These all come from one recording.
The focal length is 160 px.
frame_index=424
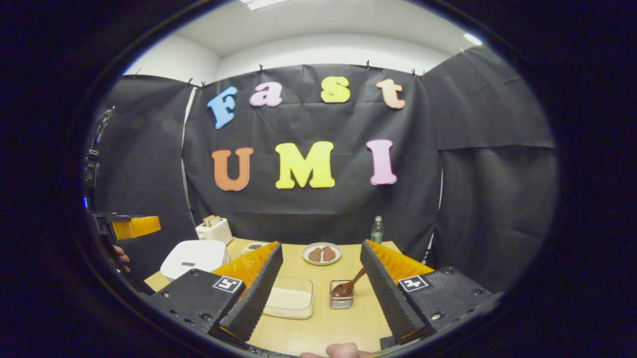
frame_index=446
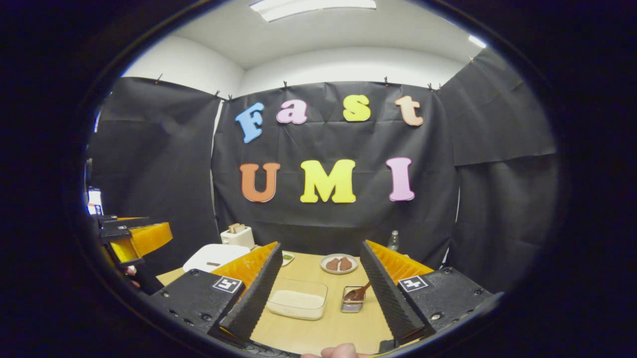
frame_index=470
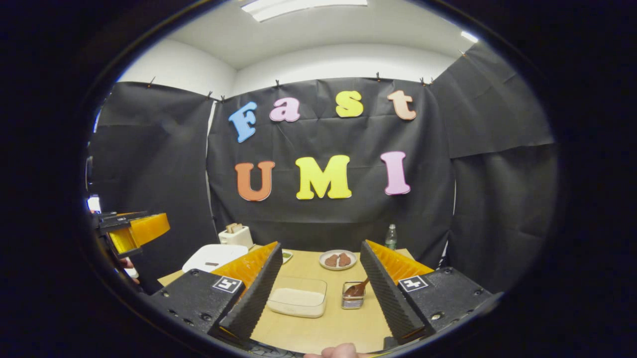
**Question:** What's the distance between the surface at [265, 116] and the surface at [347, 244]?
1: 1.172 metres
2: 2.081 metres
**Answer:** 1

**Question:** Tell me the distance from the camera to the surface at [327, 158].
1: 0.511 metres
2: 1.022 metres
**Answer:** 2

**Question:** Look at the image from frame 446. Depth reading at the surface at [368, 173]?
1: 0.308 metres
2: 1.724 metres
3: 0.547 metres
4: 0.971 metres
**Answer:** 4

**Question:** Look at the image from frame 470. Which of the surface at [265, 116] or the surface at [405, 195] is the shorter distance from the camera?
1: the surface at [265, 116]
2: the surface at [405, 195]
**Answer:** 2

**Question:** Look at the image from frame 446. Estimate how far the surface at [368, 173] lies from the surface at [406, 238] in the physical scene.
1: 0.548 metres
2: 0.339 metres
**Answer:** 1

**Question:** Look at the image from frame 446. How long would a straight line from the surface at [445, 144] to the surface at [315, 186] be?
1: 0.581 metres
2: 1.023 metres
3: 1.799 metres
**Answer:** 2

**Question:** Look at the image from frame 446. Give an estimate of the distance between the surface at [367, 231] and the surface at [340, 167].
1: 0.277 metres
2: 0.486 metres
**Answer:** 2

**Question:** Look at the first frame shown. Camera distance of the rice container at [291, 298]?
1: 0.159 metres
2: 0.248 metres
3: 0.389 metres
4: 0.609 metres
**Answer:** 3

